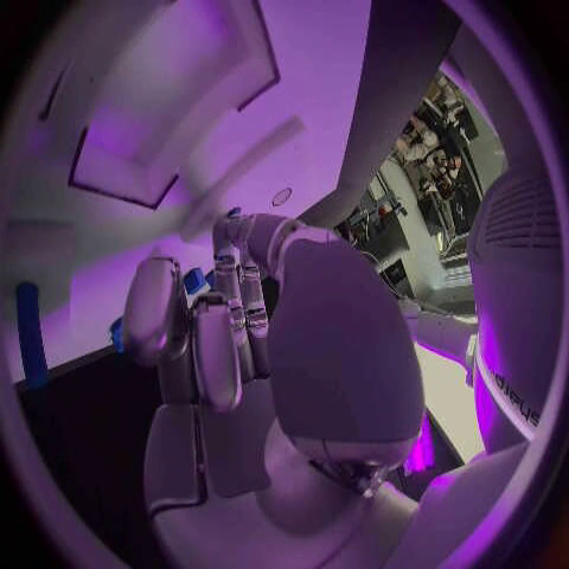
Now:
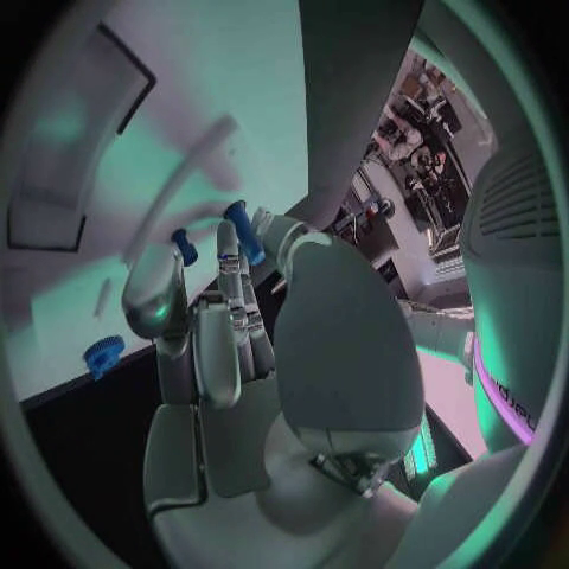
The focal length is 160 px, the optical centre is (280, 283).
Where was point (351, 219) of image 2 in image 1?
[364, 216]
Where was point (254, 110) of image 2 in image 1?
[318, 115]
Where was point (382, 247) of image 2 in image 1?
[392, 246]
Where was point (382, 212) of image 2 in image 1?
[395, 212]
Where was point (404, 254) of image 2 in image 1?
[414, 255]
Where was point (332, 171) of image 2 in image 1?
[359, 170]
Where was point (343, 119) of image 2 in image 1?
[376, 127]
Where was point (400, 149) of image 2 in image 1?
[415, 150]
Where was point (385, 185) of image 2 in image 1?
[399, 185]
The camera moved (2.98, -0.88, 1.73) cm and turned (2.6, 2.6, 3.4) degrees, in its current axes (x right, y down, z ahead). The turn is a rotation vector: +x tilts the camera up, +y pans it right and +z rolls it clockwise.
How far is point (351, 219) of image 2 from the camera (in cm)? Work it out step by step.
In image 1: (364, 216)
Lens distortion: too large to triangulate
Depth ≈ 131.0 cm
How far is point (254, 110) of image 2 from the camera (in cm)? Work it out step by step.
In image 1: (318, 115)
Lens distortion: too large to triangulate
Depth ≈ 6.7 cm
